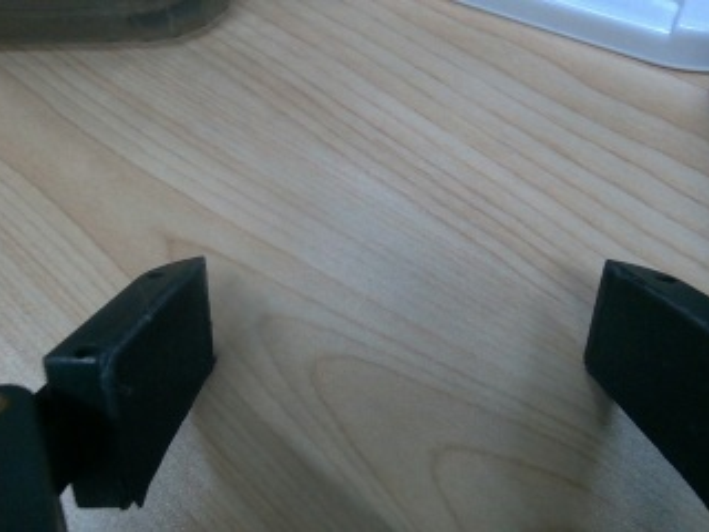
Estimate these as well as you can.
Now determine: the surface at (242, 490) or the surface at (457, 273), which is farther from the camera?
surface at (457, 273)
Is it more than 39 millimeters from the camera to the surface at (574, 455)?
Yes
What distance is there between the surface at (610, 331) and the surface at (650, 240)? Give it in mm. Leave out the unit.
45
I'm trying to figure out if the surface at (610, 331) or the surface at (189, 69) is closer to the camera. Which?
surface at (610, 331)
Measure the straight-line distance from the surface at (189, 69) to the surface at (574, 455). Give it in mm. Leave out the unit.
141
From where this photo was taken, how far away is the surface at (54, 105)? Give it in mm. Leave out the unit.
135
Depth reading at the surface at (650, 240)? Give it in mm. Leave out the unit.
115
